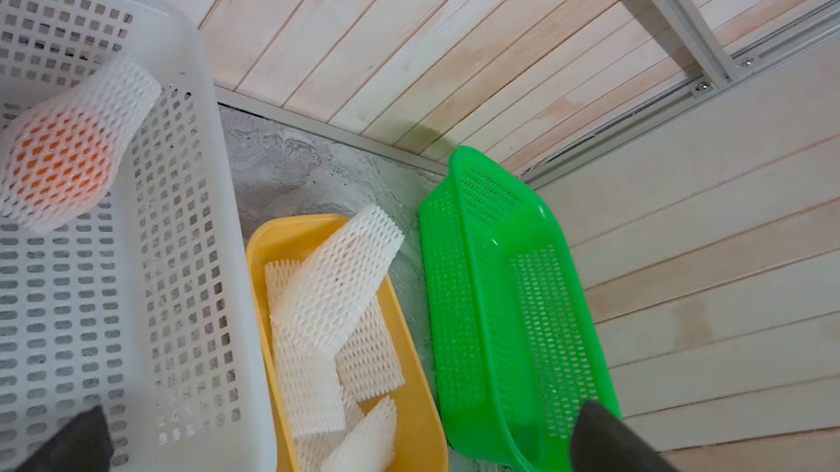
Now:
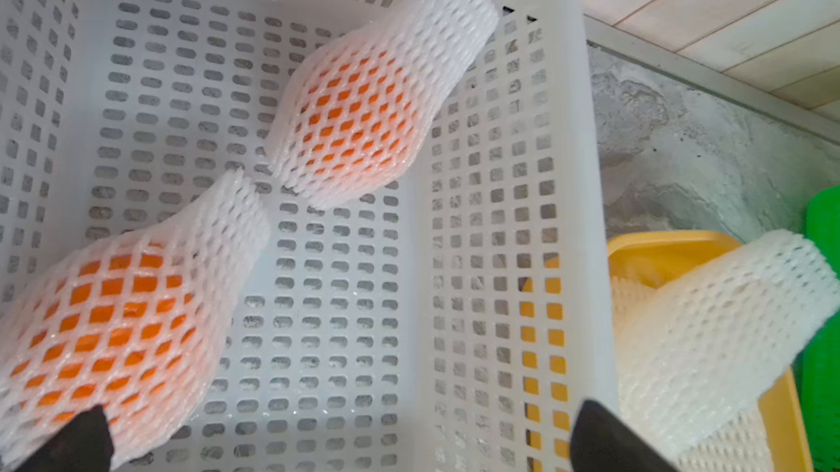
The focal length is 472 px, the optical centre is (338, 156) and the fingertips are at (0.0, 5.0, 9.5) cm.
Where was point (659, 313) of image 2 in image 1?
[307, 270]
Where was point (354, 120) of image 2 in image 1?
[54, 154]
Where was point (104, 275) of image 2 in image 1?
out of view
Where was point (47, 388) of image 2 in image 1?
out of view
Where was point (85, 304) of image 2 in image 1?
out of view
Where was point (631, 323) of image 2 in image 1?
[292, 281]
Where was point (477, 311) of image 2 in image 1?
[175, 298]
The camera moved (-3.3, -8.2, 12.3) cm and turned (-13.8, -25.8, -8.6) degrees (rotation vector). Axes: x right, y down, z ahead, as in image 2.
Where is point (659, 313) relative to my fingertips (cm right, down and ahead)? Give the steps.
In image 1: (307, 270)
Lens distortion: small
Corrected for the turn = (307, 270) rotated by (13.8, 25.8, 8.6) degrees = (518, 167)
Shift in y = 167 - 313 = -146 px
Pixels from centre = 167 - 156 = 11 px
Depth = (focal length · move down - pixels from centre · move ahead) / shift = (472 · (-8.2) - 11 · 12.3) / (-146) = (-3870.4 - 135.3) / (-146) = -4005.7 / (-146) = 27.4 cm
Right of the camera ≈ 18.7 cm
Down from the camera ≈ 8.5 cm
From the fingertips = (right, down, depth) - fingertips = (18.7, 8.5, 27.4) - (0.0, 5.0, 9.5) = (18.7, 3.5, 17.9) cm
Is that point where the fingertips would close? no
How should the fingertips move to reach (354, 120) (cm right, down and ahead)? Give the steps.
In image 1: (54, 154)
Lens distortion: small
Corrected for the turn = (54, 154) rotated by (13.8, 25.8, 8.6) degrees = (301, 22)
Shift in y = 22 - 120 = -98 px
Pixels from centre = 22 - 156 = -134 px
Depth = (focal length · move down - pixels from centre · move ahead) / shift = (472 · (-8.2) - (-134) · 12.3) / (-98) = (-3870.4 - (-1648.2)) / (-98) = -2222.2 / (-98) = 22.7 cm
Right of the camera = (x - centre x) · depth / focal length = (354 - 338) · 22.7 / 472 = 0.8 cm
Down from the camera = (y - centre y) · depth / focal length = (120 - 156) · 22.7 / 472 = -1.7 cm
From the fingertips = (right, down, depth) - fingertips = (0.8, -1.7, 22.7) - (0.0, 5.0, 9.5) = (0.8, -6.7, 13.2) cm
Is that point where the fingertips would close? no
